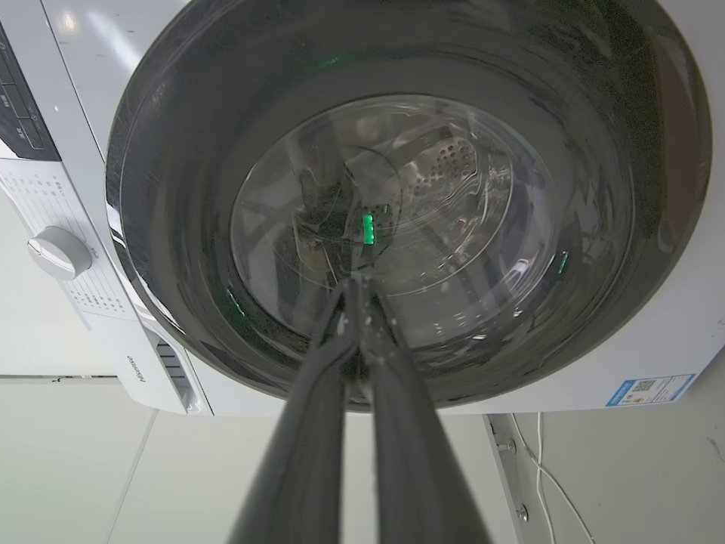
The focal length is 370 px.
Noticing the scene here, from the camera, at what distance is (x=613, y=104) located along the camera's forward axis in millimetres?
244

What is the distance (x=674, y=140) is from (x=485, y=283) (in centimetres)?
20.7

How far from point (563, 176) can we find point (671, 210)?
0.289 feet

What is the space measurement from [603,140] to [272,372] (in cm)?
38.0

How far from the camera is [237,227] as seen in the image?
1.077 ft

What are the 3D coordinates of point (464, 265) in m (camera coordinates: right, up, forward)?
(0.111, 0.007, 0.414)

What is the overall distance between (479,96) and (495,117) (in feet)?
0.072

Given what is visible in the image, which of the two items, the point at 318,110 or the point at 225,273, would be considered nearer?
the point at 318,110

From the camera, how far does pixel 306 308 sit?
1.391 feet

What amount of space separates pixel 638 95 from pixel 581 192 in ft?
0.243

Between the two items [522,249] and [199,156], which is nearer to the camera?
[199,156]

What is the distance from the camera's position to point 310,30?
0.208m

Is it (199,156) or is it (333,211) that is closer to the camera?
(199,156)

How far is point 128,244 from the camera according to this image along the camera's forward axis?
30.3 centimetres

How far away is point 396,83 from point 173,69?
137 millimetres

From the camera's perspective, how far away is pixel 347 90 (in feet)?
0.787

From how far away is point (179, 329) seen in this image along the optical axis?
37.0 centimetres

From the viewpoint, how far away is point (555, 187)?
11.61 inches

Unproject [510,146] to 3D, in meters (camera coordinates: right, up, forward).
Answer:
(0.111, 0.095, 0.283)

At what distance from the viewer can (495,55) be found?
0.225 meters

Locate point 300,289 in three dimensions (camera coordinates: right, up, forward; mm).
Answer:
(-69, -19, 412)
